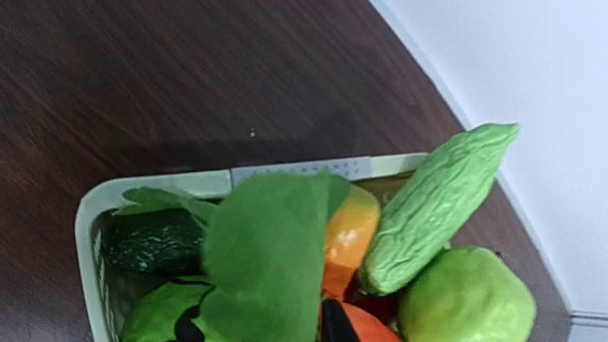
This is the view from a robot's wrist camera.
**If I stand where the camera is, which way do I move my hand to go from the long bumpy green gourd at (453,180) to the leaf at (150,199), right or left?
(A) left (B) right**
(A) left

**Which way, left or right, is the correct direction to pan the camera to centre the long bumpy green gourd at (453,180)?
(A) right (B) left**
(A) right

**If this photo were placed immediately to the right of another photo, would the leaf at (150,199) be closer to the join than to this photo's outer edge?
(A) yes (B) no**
(A) yes

